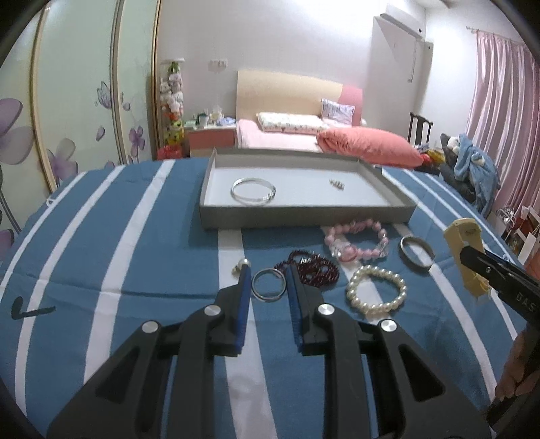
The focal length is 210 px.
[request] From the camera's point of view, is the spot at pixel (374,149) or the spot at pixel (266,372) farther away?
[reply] spot at pixel (374,149)
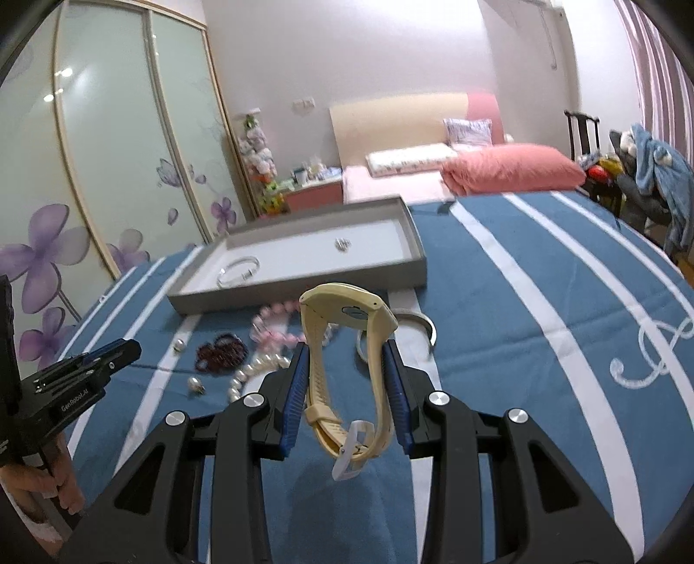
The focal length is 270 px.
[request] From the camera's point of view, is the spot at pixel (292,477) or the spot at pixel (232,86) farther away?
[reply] spot at pixel (232,86)
